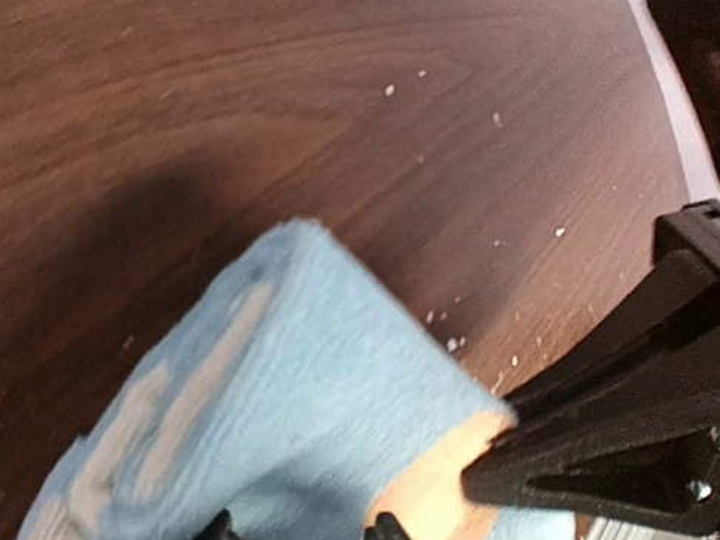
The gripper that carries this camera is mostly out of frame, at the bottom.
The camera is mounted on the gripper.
Give the two-axis move, ignoring depth, that centers the gripper on the light blue spotted towel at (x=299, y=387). Answer in m.
left 0.001 m / up 0.034 m
